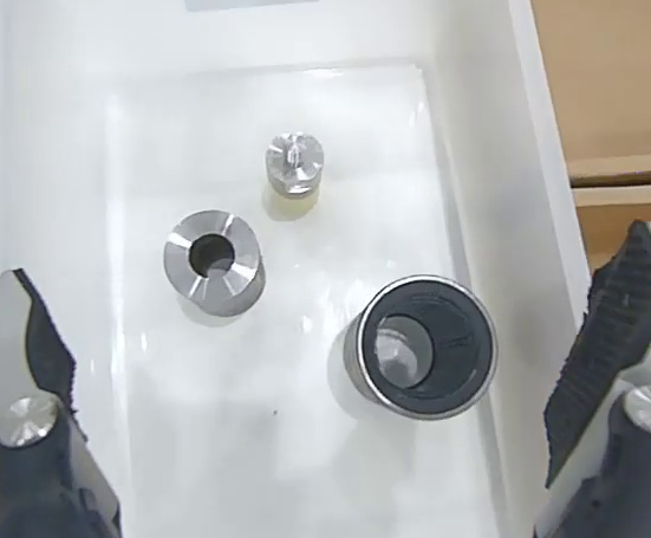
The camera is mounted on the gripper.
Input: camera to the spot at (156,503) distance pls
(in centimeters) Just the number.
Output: 25.9
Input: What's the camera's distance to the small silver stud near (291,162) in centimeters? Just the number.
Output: 23.6
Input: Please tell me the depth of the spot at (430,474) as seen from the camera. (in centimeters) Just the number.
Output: 26.3
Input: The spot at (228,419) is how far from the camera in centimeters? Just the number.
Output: 26.6
